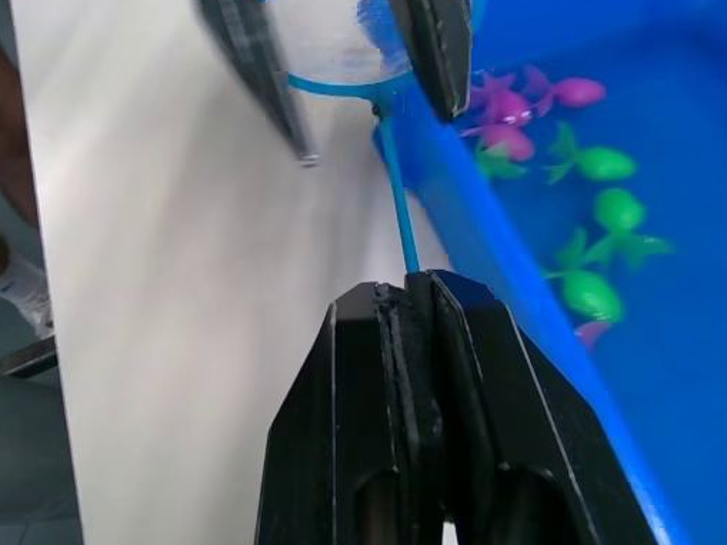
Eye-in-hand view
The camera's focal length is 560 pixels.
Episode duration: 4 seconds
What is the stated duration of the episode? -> 4 seconds
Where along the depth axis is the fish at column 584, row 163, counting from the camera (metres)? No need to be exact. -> 0.24 metres
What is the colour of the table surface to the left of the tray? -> The table surface is white.
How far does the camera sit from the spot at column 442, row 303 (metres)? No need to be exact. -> 0.08 metres
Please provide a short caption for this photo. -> Robot gripper holding a thin blue handle
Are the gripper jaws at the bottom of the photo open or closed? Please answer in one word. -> Closed
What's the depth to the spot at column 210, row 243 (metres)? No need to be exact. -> 0.26 metres
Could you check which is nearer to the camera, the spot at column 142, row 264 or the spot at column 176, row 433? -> The spot at column 176, row 433
